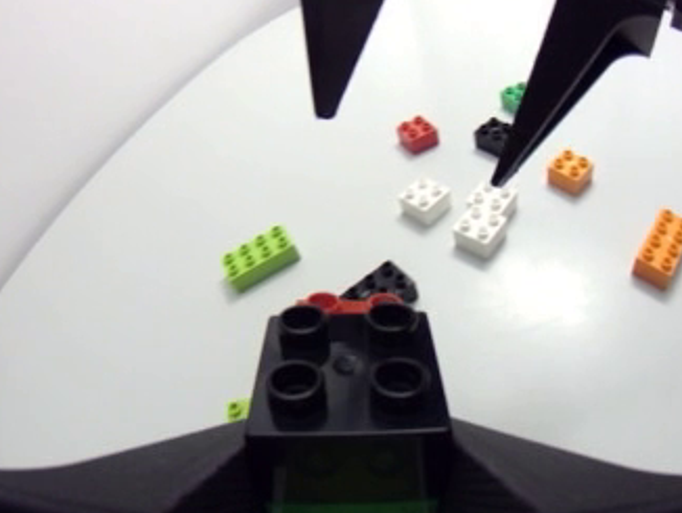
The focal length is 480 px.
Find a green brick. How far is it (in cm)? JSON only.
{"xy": [266, 254], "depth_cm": 39.3}
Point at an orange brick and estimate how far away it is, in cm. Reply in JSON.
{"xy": [660, 254], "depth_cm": 29.3}
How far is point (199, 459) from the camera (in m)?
0.064
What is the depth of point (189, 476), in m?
0.056
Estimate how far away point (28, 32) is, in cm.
47.0
